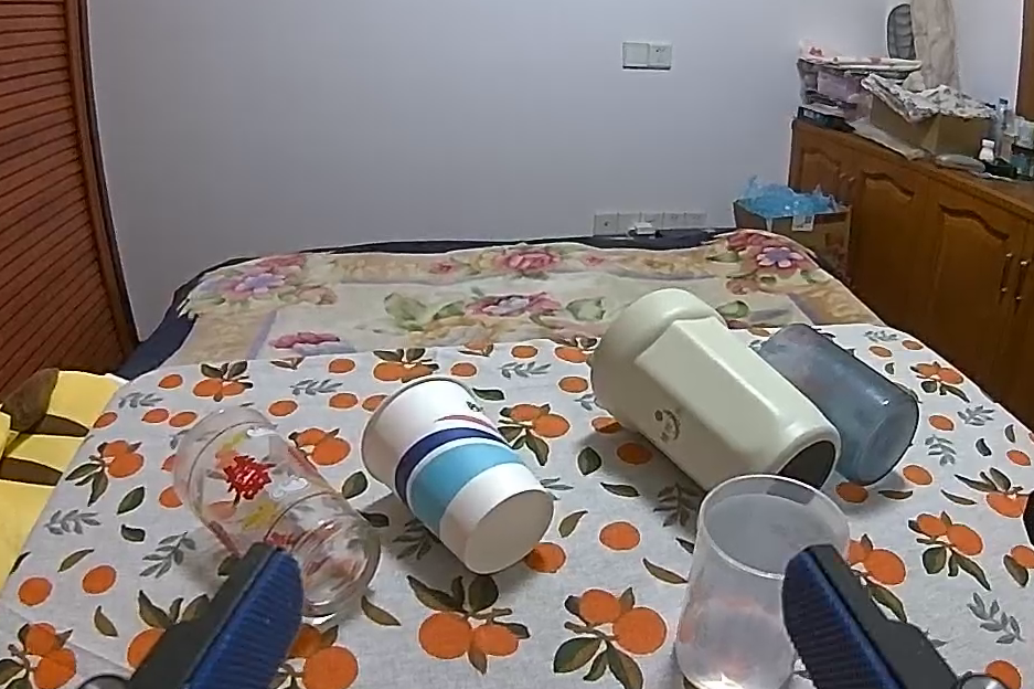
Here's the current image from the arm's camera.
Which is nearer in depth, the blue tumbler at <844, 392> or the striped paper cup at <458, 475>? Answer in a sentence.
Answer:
For the blue tumbler at <844, 392> versus the striped paper cup at <458, 475>, closer to the camera is the striped paper cup.
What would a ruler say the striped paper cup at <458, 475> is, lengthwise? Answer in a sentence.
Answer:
The estimate for the length of the striped paper cup at <458, 475> is 0.101 metres.
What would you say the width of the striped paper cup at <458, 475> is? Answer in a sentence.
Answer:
To fit around the striped paper cup at <458, 475>, the fingers should spread 0.055 metres.
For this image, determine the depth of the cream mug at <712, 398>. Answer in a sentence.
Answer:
The camera depth at the cream mug at <712, 398> is 0.338 metres.
